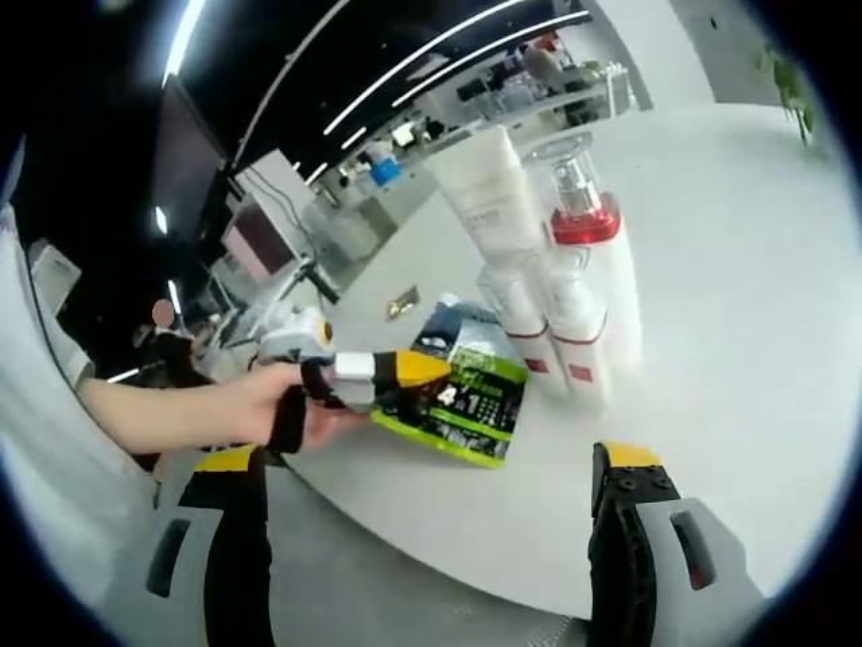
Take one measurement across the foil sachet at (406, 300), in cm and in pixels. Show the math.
Real size ~ 6.7 cm
Endpoints: (386, 315), (418, 292)
Size in the image = sqrt((418 - 386)**2 + (315 - 292)**2) = 39 px
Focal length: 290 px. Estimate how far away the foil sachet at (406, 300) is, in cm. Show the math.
Depth = focal length * real size / size in the image = 290 * 6.7 / 39 = 49.8 cm
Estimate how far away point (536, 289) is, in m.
0.142
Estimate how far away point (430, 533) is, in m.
0.178
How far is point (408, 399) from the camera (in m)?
0.242
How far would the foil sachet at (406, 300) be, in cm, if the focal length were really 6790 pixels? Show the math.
Depth = focal length * real size / size in the image = 6790 * 6.7 / 39 = 1166.5 cm
